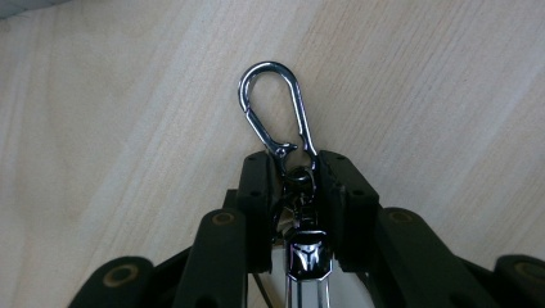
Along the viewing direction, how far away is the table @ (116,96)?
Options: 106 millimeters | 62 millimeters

106 millimeters

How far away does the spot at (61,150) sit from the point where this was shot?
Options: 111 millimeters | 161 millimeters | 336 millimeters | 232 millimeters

111 millimeters

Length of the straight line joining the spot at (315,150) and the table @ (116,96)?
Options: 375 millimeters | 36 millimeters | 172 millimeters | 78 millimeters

78 millimeters

